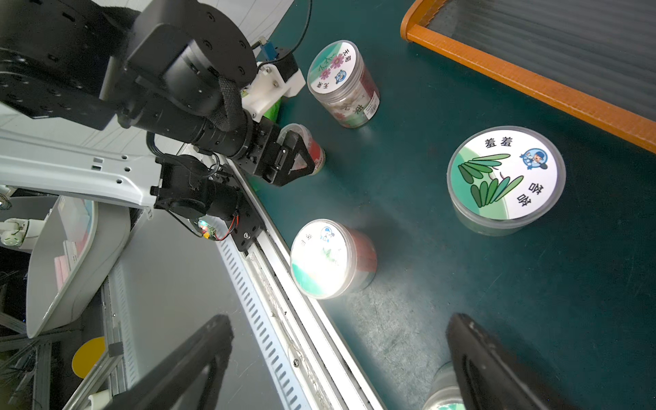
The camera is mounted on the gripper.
The along-axis distance from the fingertips to the flower-lid jar at (340, 81) works out to 11.0 in.
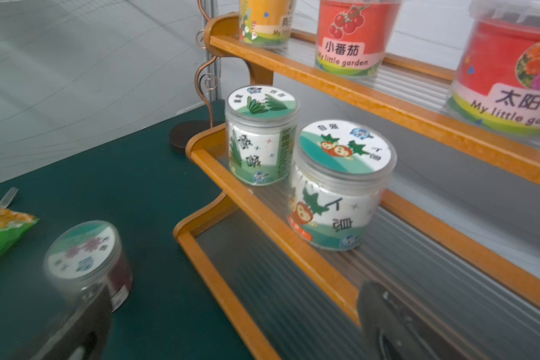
The along-axis distance from the fingertips to the pink-flower lid at (86, 255) works out to 6.7 in.
